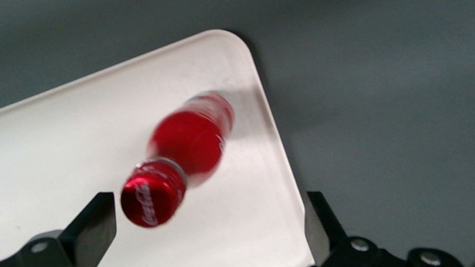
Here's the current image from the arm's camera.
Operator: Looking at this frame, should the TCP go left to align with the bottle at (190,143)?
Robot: Yes
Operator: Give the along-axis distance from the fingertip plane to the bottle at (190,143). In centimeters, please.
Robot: 4.7 cm
